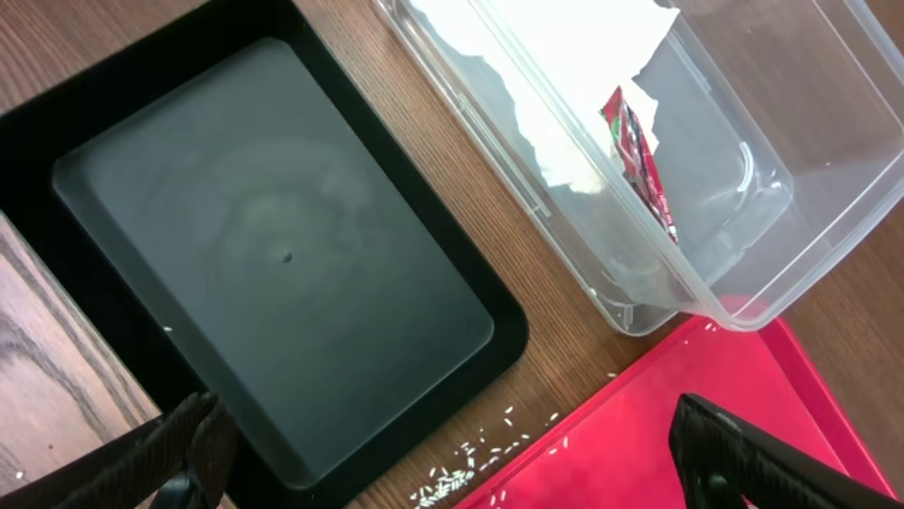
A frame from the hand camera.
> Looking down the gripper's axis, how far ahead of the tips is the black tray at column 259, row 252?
188 mm.
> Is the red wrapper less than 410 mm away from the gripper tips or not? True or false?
True.
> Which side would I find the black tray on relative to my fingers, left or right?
Left.
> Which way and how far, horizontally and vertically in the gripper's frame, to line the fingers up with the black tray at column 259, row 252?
Left: 122 mm / down: 53 mm.
